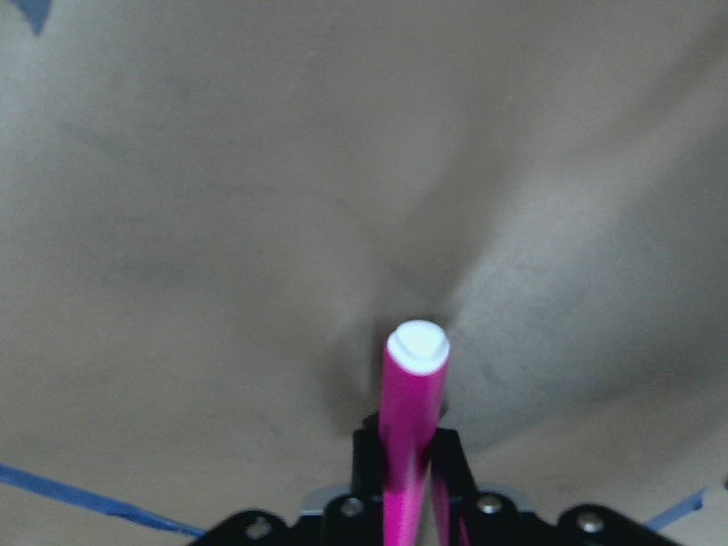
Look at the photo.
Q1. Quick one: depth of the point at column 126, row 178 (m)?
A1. 0.106 meters

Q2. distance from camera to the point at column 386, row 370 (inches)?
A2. 5.1 inches

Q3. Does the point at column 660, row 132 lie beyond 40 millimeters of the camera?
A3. yes

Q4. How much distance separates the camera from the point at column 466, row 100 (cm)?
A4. 10.0 centimeters

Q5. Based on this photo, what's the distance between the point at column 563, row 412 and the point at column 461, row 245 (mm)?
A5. 70 millimeters

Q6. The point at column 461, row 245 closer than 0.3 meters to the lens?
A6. yes

